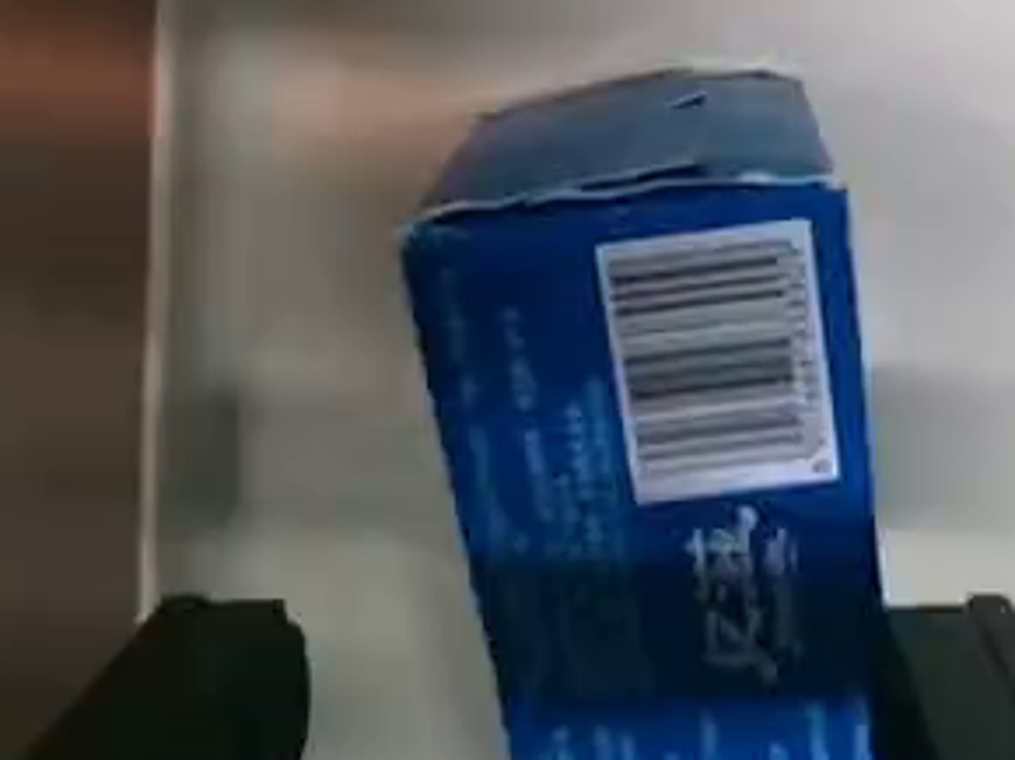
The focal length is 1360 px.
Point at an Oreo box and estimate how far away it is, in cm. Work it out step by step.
Location: (631, 246)
Edges: (473, 584), (873, 542)
Apparent size = √((873 − 473)² + (584 − 542)²) = 402 px
True size ≈ 5.1 cm
Depth = focal length × true size ÷ apparent size = 1360 × 5.1 ÷ 402 = 17.3 cm
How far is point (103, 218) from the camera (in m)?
0.228
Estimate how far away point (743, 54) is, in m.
0.213
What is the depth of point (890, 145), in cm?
21.6
